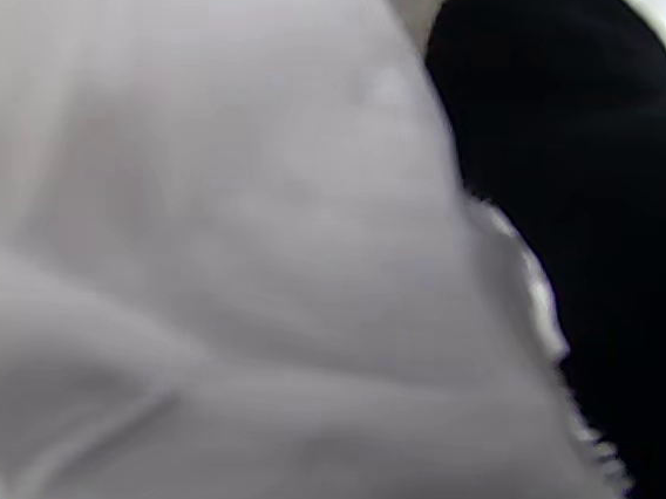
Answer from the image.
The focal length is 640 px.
[request] What's the distance to pixel (256, 213) from the camera position? Tell me briefly.
[reply] Somewhere near 93 mm.
[request] Does pixel (189, 265) lie beyond 52 mm of the camera? (Y/N)
[reply] Y
[request] Say whether pixel (406, 325) is located less than 70 mm from the camera that shot this. (Y/N)
[reply] N
[request] How much distance separates the camera from pixel (170, 210)? Tell me briefly.
[reply] About 91 mm from the camera.
[request] Can you measure pixel (208, 179) to pixel (95, 198)? Tell me briefly.
[reply] I get 17 mm.
[request] How far is pixel (163, 197) from where the picture was taken? Tell me briefly.
[reply] About 90 mm.
[request] Judging from the image, how far is pixel (170, 210) from pixel (189, 265)? Tell me briefly.
[reply] Roughly 9 mm in a straight line.
